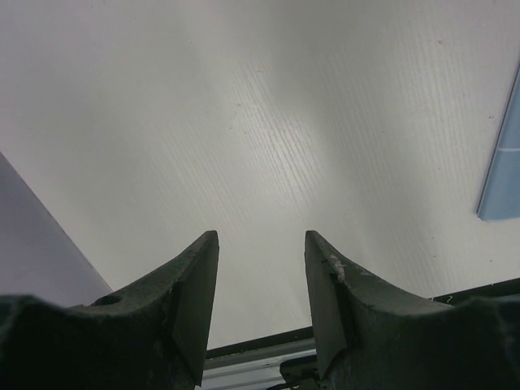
How far ahead, along the approach direction, is the light-blue cloth at (499, 205) from the gripper fingers? -> 10.4 cm.
Which way should I jog the tool to line it up with the light-blue cloth at (499, 205), left or right? -> Right.
